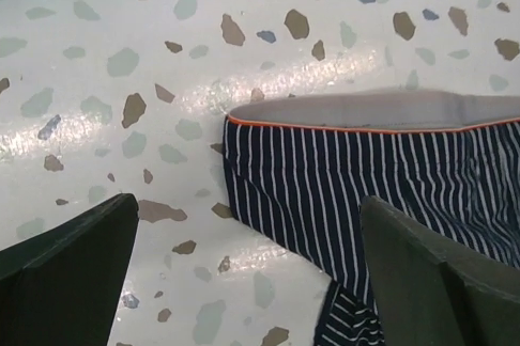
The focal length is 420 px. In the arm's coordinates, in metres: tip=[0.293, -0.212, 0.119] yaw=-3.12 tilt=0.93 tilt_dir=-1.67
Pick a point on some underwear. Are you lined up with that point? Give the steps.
Underwear: at (501, 174)
Going straight down, the gripper lands at: (228, 193)
Offset right in the picture ≈ 0.171 m
Offset up in the picture ≈ 0.010 m
Picture right, in the arm's axes = (cos(yaw), sin(yaw)) = (cos(-3.12), sin(-3.12)) = (-1.000, -0.022)
Picture up, in the arm's axes = (-sin(yaw), cos(yaw)) = (0.022, -1.000)
Move = offset right × picture right + offset up × picture up = 0.171 × (-1.000, -0.022) + 0.010 × (0.022, -1.000) = (-0.171, -0.014) m
Target = tip + move = (0.293, -0.212) + (-0.171, -0.014) = (0.122, -0.226) m
Length of the move = √((-0.171)² + (-0.014)²) = 0.172 m
Lined up (within 0.02 m)? 0.172 ≥ 0.02, so no
